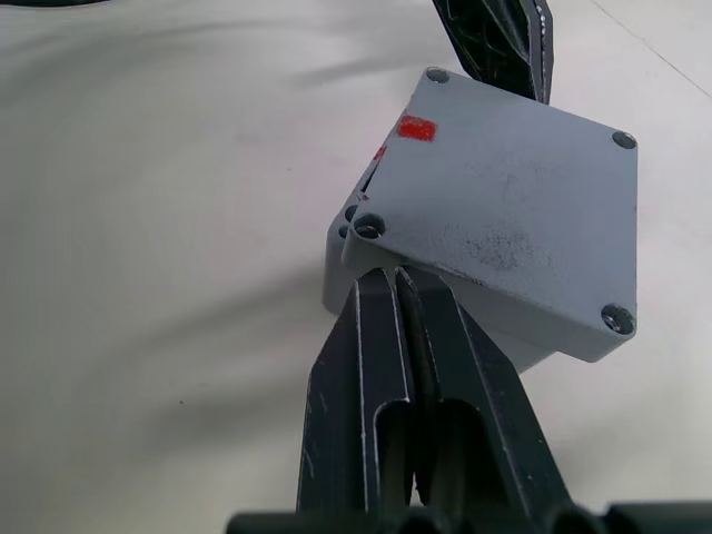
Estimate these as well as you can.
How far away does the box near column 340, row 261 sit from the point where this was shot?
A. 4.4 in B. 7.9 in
A
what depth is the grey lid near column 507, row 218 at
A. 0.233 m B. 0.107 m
B
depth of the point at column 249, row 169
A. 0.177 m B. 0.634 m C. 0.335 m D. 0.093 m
A
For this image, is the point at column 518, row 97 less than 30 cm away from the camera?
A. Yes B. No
A
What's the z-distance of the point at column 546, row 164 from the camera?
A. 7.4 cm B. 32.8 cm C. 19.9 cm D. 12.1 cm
D
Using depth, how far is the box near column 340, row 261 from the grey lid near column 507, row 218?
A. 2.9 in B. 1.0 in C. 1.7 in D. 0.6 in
C
